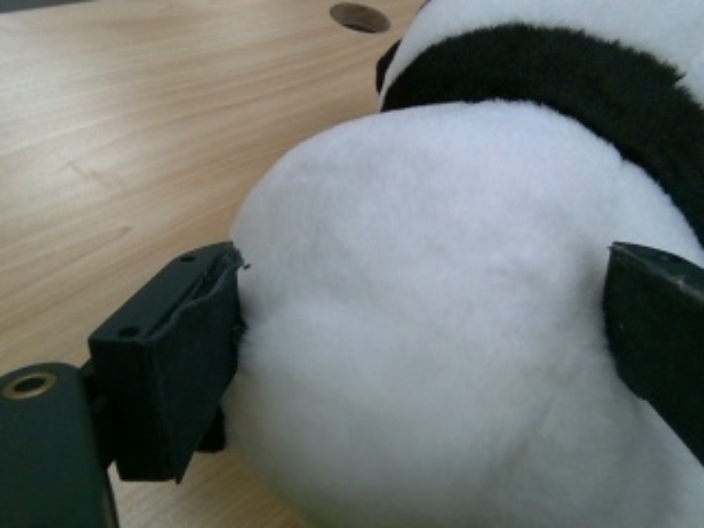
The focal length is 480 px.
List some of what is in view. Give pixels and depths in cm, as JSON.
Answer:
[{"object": "white plush", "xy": [434, 331], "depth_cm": 8.3}]

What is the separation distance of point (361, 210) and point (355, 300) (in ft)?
0.071

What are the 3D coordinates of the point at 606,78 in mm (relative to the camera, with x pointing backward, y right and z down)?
(-114, 63, -46)

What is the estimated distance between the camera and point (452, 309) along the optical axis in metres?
0.089

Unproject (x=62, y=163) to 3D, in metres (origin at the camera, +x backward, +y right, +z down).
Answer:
(-0.220, -0.131, -0.045)

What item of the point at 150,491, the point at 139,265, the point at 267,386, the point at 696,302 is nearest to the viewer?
the point at 696,302

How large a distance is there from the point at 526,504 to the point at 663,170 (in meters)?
0.085

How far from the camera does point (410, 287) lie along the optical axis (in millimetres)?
86

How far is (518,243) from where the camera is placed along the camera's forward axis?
3.65 inches

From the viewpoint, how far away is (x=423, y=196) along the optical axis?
0.101 meters

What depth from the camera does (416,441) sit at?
0.268 feet

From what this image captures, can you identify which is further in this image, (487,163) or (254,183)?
(254,183)

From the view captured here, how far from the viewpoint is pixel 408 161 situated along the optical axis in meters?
0.106

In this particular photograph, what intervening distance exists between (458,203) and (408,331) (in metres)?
0.032

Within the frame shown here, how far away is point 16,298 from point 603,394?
189 millimetres

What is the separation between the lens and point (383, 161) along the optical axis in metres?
0.108

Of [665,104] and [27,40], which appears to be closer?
[665,104]

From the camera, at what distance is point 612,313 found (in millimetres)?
85
